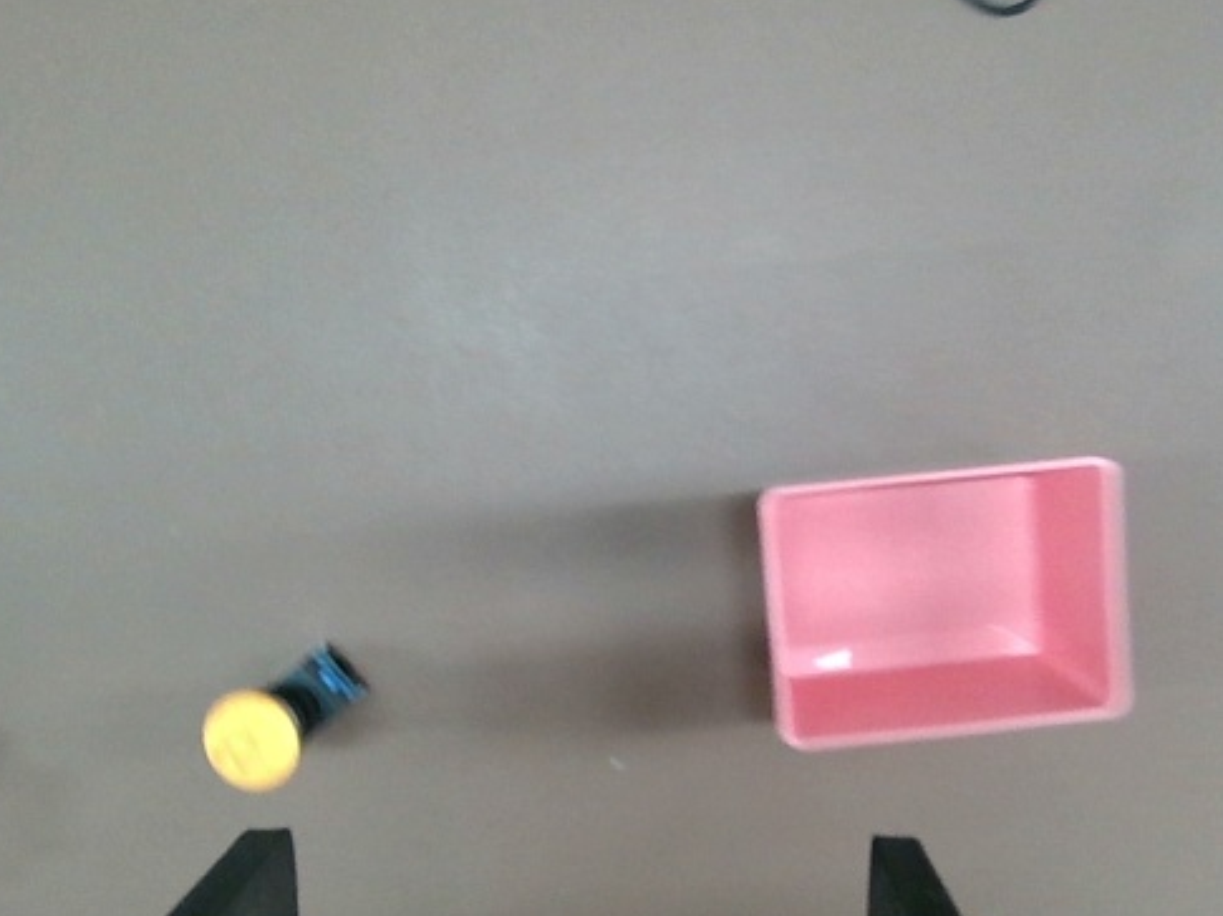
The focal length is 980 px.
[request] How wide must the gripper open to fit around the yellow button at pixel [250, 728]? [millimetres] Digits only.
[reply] 38
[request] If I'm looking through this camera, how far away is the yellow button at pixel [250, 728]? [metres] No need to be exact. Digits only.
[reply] 0.39
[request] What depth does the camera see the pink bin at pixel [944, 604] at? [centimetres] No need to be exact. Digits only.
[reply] 47
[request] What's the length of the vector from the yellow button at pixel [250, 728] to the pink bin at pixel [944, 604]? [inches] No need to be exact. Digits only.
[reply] 12
